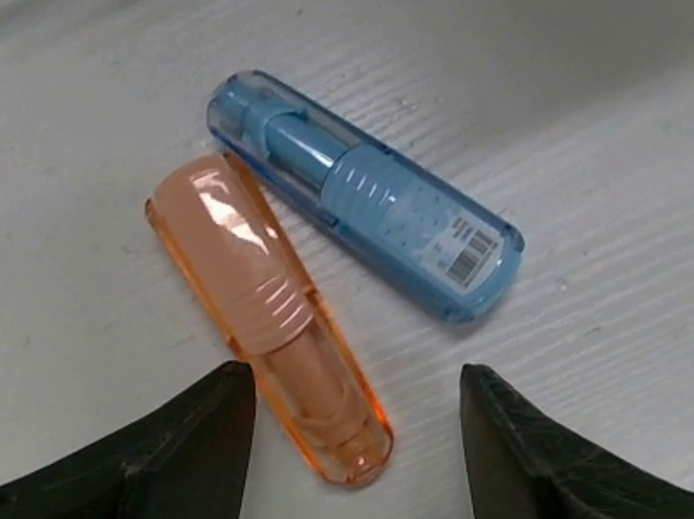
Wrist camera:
### Pulling the orange highlighter near x=209, y=214 toward the side edge of the photo it's closest to: right or left?
left

### Which appears later when sweeping across the photo from left to right, the blue highlighter near x=442, y=249 or the orange highlighter near x=209, y=214?
the blue highlighter

